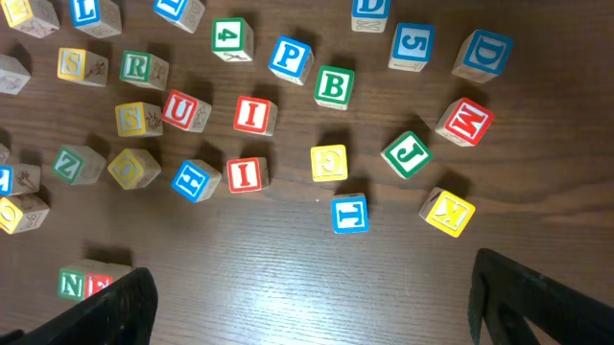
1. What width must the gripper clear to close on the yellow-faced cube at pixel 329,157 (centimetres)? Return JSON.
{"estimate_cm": 3.0}
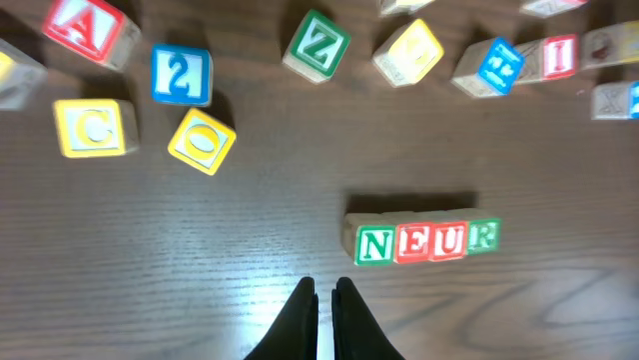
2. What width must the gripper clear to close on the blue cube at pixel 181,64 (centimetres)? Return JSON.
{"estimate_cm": 3.1}
